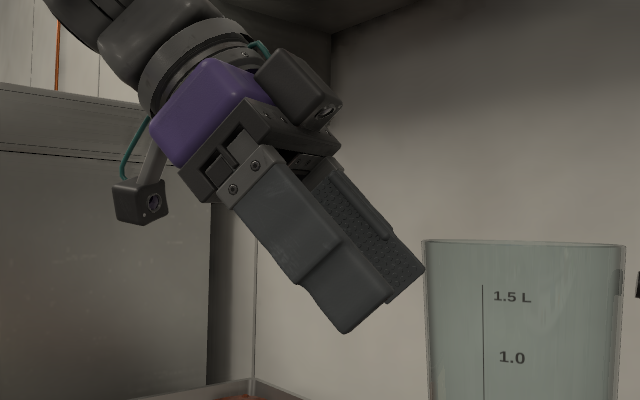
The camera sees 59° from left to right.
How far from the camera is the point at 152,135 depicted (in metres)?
0.27

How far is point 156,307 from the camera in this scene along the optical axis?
4.033ft

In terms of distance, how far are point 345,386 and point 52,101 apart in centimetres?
78.1

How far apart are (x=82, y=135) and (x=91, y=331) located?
0.39 m

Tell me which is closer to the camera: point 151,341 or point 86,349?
point 86,349

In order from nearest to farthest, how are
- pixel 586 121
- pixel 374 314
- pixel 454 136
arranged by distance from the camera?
pixel 586 121 → pixel 454 136 → pixel 374 314

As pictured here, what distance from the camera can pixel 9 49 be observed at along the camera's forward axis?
3.61 metres

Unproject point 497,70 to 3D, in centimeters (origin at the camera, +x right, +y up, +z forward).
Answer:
(25.6, 18.6, 81.7)

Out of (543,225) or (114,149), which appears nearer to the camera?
(543,225)

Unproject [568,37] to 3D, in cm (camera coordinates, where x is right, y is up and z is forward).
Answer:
(32.3, 21.1, 73.7)

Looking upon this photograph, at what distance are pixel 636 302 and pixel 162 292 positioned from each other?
921 millimetres

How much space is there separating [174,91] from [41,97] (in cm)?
94.8

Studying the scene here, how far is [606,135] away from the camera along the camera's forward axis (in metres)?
0.69

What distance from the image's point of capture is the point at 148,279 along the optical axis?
121.9 cm

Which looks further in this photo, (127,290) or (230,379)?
(230,379)

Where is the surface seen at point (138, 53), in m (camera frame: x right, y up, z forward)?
(-0.091, 0.074, 0.286)

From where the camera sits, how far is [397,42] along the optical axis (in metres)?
0.97

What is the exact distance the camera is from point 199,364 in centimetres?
129.1

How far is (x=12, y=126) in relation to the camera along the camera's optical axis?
41.73 inches

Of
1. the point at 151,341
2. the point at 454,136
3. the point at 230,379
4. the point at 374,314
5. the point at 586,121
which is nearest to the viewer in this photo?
the point at 586,121

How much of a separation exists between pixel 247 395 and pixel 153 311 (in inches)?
12.00

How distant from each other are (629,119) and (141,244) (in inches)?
37.04

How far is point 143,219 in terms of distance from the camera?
334mm
